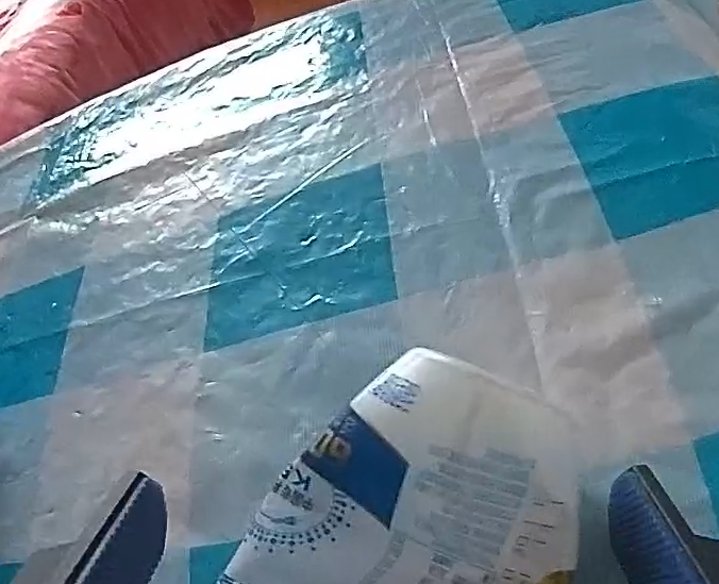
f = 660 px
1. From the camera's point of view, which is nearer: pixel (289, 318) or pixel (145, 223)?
pixel (289, 318)
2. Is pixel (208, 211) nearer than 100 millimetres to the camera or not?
no
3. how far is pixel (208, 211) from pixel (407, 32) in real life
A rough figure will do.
108 millimetres
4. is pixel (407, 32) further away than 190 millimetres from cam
yes
